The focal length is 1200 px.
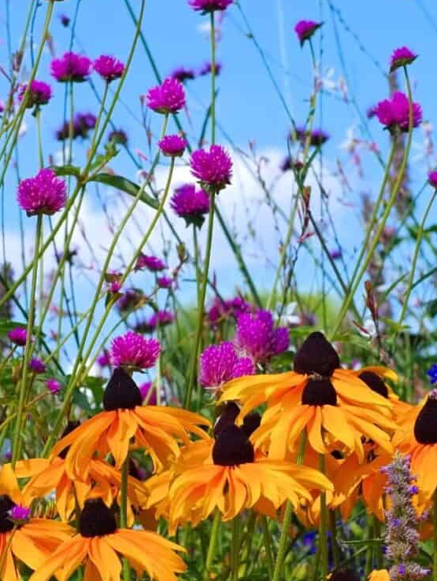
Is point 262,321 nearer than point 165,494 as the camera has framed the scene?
No

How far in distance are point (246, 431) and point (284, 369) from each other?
5.47 feet

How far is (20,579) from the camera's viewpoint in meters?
1.58

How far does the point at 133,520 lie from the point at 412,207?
2.71 m

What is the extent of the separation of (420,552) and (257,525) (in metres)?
1.42

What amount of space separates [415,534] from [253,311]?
1.86 meters

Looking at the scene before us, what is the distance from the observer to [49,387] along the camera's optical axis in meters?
2.66

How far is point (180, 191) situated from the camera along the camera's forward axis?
251 centimetres

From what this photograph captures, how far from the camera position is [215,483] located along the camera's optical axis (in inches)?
58.4

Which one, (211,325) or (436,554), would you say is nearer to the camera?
(436,554)

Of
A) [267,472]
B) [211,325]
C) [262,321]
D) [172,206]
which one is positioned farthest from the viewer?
[211,325]

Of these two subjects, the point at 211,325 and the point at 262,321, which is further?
the point at 211,325

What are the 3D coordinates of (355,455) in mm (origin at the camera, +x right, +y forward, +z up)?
(201, 1770, -243)

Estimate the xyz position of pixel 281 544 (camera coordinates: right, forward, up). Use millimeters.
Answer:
(80, 1527, -322)

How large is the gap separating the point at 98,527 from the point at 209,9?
4.53 ft

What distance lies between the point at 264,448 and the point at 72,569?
37 centimetres

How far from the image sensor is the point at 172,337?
14.1 ft

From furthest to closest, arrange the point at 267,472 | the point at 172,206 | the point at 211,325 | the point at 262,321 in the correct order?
1. the point at 211,325
2. the point at 172,206
3. the point at 262,321
4. the point at 267,472

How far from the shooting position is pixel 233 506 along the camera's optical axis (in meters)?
1.43

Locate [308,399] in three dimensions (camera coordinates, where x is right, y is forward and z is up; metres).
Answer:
(0.12, 1.57, -0.14)

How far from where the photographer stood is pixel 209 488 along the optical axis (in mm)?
1478

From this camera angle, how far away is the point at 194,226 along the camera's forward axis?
8.52ft

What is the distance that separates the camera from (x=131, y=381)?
1690mm
